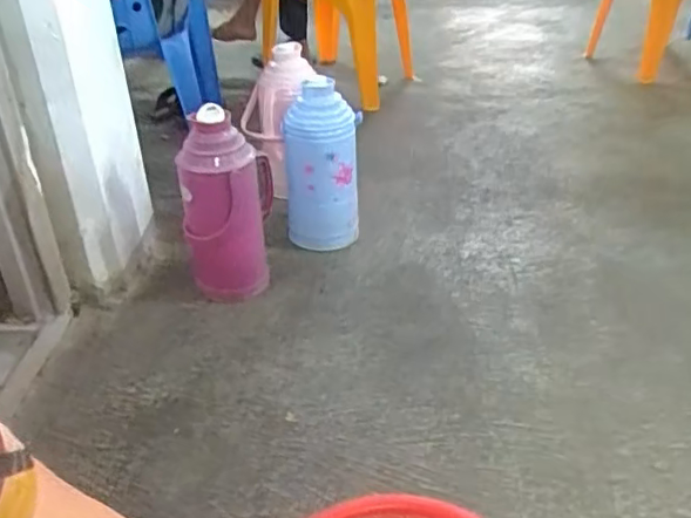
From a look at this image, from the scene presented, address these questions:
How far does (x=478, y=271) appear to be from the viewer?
1.479 metres

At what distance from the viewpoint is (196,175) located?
4.279 feet

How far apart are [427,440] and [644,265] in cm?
70.3

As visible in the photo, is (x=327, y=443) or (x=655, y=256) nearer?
(x=327, y=443)

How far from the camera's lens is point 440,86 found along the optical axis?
2.603 meters

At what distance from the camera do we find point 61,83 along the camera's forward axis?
1181mm

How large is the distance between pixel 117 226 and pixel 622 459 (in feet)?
3.217

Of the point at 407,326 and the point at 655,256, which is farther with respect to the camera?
the point at 655,256

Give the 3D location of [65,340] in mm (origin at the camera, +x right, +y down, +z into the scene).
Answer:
(-544, 158, 1324)

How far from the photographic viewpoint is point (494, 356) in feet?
4.070

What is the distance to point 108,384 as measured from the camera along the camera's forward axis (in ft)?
3.941

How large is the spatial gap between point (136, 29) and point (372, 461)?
1.143m

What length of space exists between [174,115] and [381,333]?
4.196ft

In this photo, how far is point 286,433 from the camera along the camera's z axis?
1.098m

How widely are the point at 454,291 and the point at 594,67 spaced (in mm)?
1652

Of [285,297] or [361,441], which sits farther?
[285,297]

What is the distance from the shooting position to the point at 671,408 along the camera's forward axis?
110.8 centimetres

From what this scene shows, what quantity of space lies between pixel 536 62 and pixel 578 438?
2.025 metres

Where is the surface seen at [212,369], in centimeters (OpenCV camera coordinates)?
(-23.7, 19.8, 121.7)

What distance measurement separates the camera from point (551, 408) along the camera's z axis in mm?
1112

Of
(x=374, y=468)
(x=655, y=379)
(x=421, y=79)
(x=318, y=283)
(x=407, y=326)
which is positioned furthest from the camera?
(x=421, y=79)

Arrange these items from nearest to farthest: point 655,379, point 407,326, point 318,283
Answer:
point 655,379
point 407,326
point 318,283

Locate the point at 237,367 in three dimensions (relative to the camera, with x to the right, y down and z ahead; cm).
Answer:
(-19.3, 19.4, 121.8)
